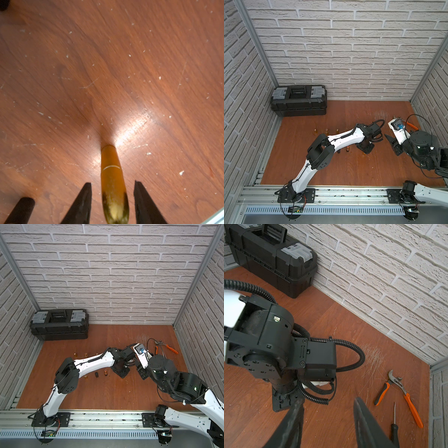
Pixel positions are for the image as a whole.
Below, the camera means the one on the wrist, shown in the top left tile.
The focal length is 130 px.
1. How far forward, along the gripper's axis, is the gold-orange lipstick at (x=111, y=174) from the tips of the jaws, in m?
0.006 metres
